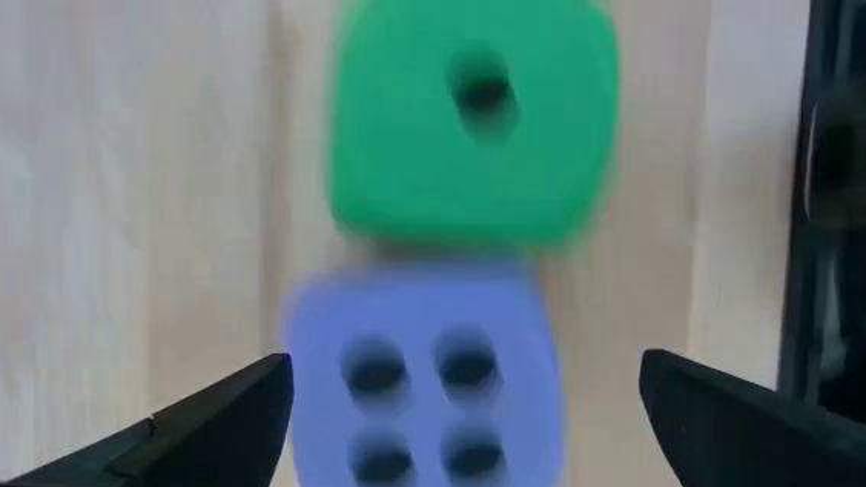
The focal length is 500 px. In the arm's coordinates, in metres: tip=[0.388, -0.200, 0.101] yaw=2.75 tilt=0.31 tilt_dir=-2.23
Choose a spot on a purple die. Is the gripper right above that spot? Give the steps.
Purple die: at (424, 401)
Where the gripper would land: (454, 353)
Offset right in the picture ≈ -0.008 m
Offset up in the picture ≈ -0.012 m
Picture right, in the arm's axes = (cos(yaw), sin(yaw)) = (cos(2.75), sin(2.75)) = (-0.924, 0.382)
Picture up, in the arm's axes = (-sin(yaw), cos(yaw)) = (-0.382, -0.924)
Move = offset right × picture right + offset up × picture up = -0.008 × (-0.924, 0.382) + (-0.012) × (-0.382, -0.924) = (0.012, 0.008) m
Target = tip + move = (0.388, -0.200) + (0.012, 0.008) = (0.400, -0.192) m
Length of the move = √(0.012² + 0.008²) = 0.014 m
Lined up (within 0.02 m)? 0.014 < 0.02, so yes
